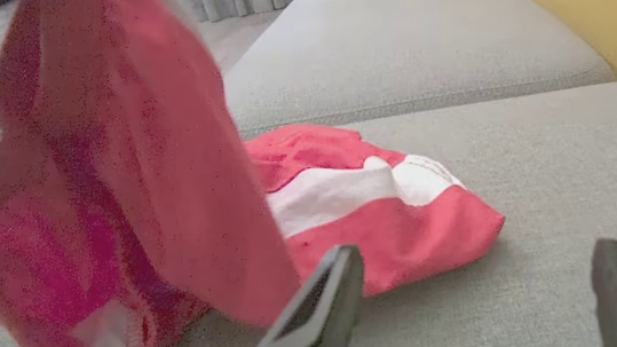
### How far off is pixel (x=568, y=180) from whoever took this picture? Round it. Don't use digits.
Thirty-two centimetres.

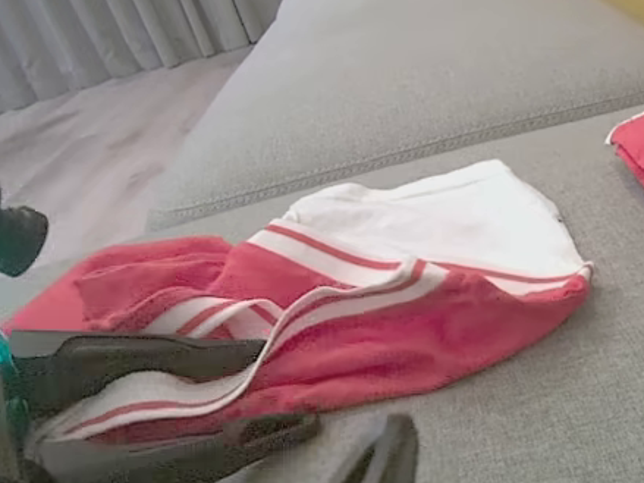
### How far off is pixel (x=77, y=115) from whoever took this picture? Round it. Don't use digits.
Three hundred forty-one centimetres.

